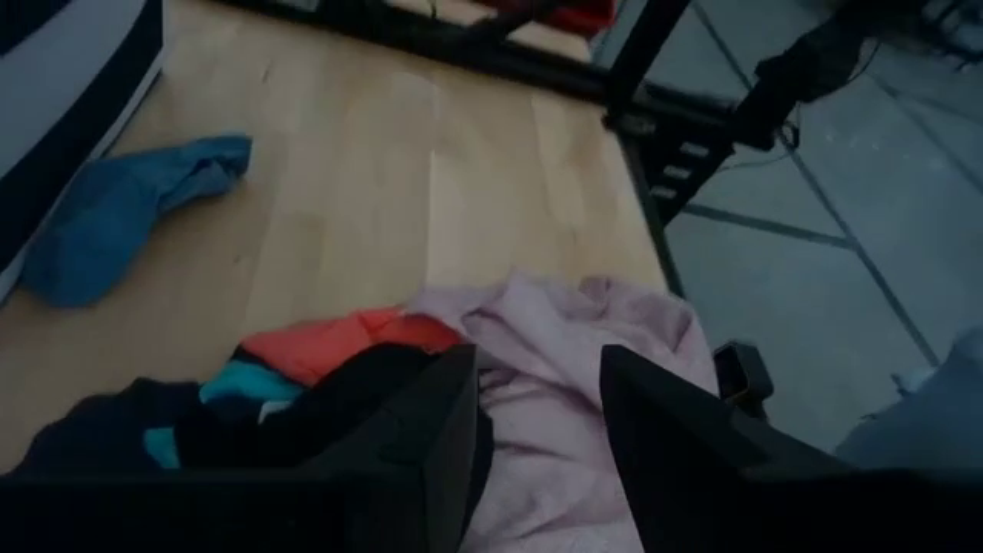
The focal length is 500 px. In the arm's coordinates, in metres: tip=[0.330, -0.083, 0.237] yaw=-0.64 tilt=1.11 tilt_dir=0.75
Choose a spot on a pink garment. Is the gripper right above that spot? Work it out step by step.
Pink garment: at (569, 346)
Where the gripper would land: below the image
Error right in the image ≈ 0.094 m
Error up in the image ≈ 0.126 m
Image right, in the arm's axes = (cos(yaw), sin(yaw)) = (cos(-0.64), sin(-0.64)) = (0.802, -0.597)
Image up, in the arm's axes = (-sin(yaw), cos(yaw)) = (0.597, 0.802)
Move = error right × image right + error up × image up = 0.094 × (0.802, -0.597) + 0.126 × (0.597, 0.802) = (0.151, 0.045) m
New position = tip + move = (0.330, -0.083) + (0.151, 0.045) = (0.481, -0.038) m
Length of the move = √(0.151² + 0.045²) = 0.158 m
Lined up (within 0.02 m)? 0.158 ≥ 0.02, so no
